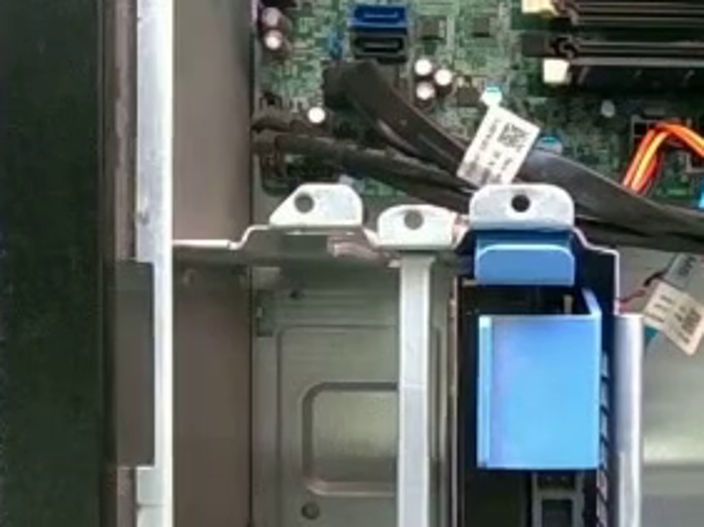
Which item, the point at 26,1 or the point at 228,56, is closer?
the point at 26,1

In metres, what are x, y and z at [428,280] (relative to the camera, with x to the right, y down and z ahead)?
(0.013, 0.003, 0.169)

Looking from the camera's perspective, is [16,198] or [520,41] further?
[520,41]

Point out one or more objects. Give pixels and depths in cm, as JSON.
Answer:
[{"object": "metal cage wall", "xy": [328, 448], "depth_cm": 32.4}]

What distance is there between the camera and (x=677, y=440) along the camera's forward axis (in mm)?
313

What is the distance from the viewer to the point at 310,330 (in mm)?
327

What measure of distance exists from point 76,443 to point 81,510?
10 millimetres

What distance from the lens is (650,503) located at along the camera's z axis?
1.028ft

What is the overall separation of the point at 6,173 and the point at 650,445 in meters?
0.227

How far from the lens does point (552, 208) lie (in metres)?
0.163

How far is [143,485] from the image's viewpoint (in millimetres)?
162

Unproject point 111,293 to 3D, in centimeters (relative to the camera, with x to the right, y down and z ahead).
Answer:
(-3.6, 0.5, 15.9)

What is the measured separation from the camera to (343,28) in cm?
31.2

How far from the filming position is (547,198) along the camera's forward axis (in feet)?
0.535

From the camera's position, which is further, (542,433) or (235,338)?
(235,338)

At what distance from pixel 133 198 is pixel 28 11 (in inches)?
1.22

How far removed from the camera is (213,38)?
0.267m
